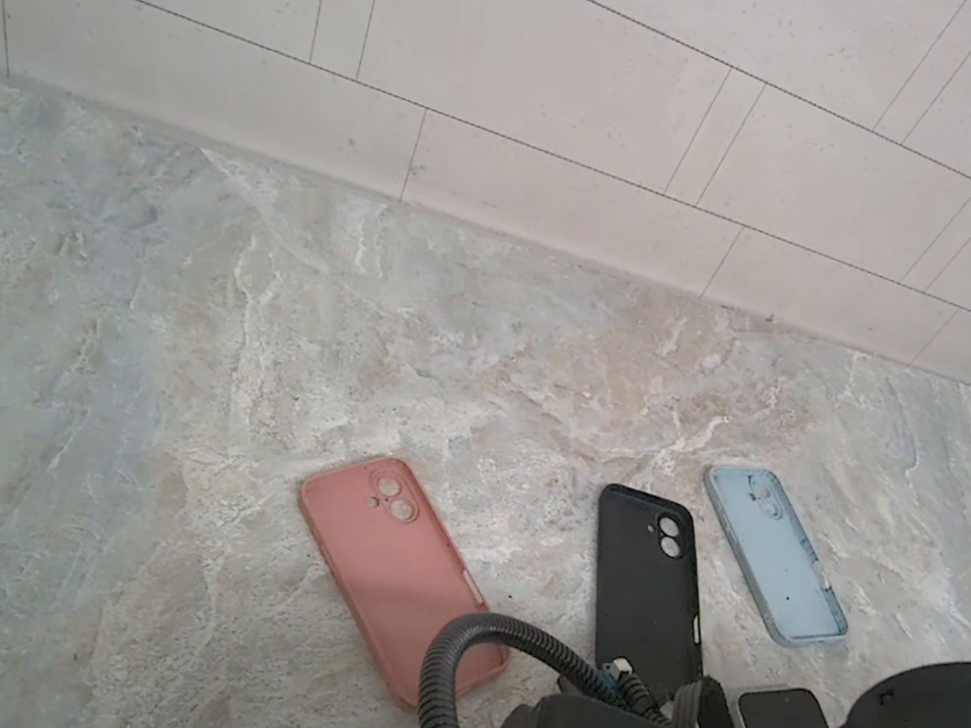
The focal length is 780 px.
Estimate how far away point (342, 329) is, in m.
0.563
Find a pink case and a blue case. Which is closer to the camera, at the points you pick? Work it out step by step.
Pink case: at (376, 526), depth: about 47.5 cm
Blue case: at (778, 560), depth: about 60.8 cm
Comparison: 47.5 < 60.8
Answer: pink case
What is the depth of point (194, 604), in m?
0.401
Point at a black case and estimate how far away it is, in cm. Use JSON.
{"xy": [647, 584], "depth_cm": 53.5}
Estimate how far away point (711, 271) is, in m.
0.823
